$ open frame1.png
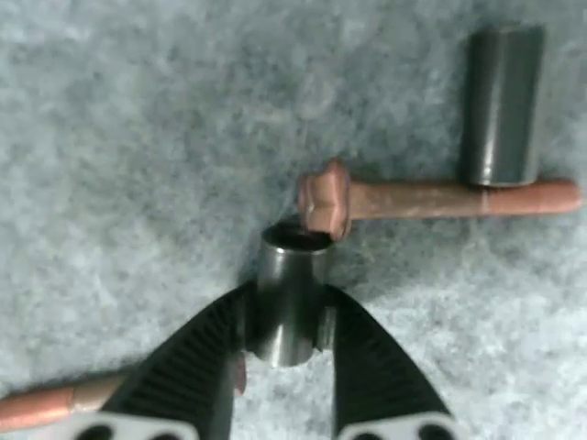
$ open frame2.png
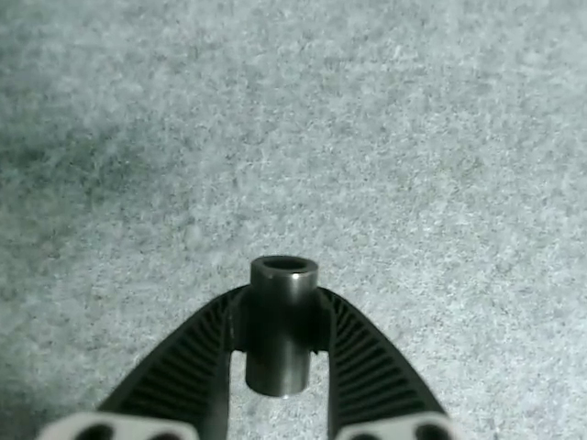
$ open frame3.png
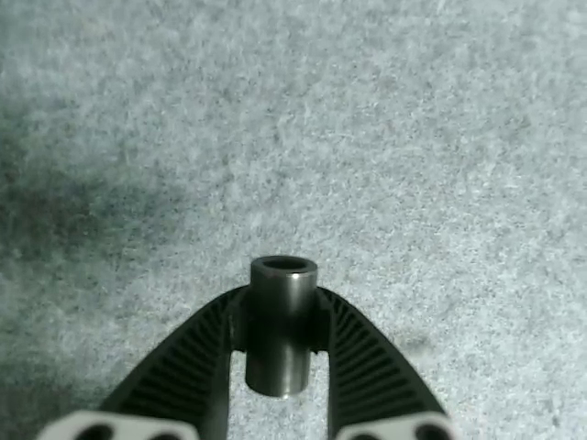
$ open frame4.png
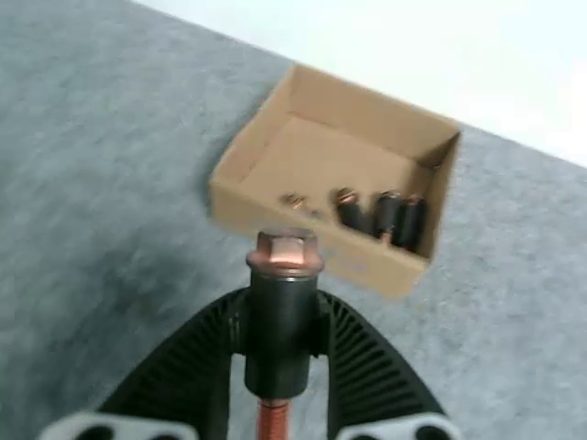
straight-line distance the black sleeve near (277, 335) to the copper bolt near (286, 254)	0.9 in
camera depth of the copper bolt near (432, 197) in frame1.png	4.6 in
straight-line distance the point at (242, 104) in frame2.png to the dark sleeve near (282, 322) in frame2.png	5.1 in
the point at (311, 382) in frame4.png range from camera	10.0 in
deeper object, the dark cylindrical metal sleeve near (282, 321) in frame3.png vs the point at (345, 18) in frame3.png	the point at (345, 18) in frame3.png
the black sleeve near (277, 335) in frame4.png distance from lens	4.4 in
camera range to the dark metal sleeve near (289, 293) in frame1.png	4.3 in
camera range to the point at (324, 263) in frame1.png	4.3 in
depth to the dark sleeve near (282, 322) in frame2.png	4.6 in
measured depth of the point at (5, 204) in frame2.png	7.5 in
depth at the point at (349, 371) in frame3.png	3.6 in
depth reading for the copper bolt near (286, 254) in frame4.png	4.3 in
